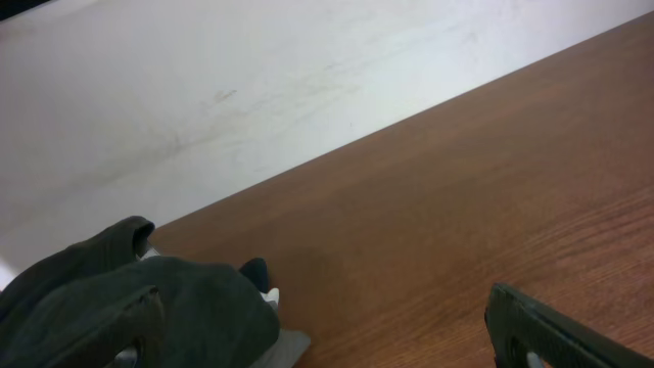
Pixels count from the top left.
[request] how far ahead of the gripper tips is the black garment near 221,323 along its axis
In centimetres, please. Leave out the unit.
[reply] 7.6
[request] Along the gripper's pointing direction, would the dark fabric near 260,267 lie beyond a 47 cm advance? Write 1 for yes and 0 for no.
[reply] 0
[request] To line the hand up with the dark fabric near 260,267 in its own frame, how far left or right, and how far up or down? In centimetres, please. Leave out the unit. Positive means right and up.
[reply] [-7.8, -18.2]
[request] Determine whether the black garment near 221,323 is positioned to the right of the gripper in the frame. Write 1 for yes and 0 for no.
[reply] 0
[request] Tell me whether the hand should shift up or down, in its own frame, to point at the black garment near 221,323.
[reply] down
